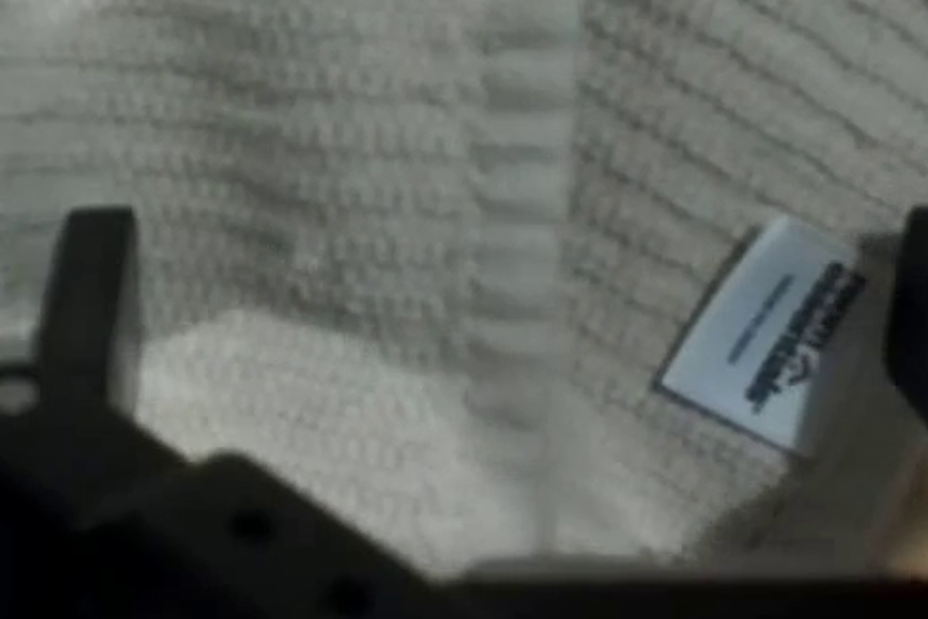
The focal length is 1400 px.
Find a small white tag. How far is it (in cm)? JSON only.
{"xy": [783, 339], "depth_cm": 17.0}
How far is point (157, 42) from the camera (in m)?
0.162
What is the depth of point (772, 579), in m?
0.097
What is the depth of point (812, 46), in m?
0.164
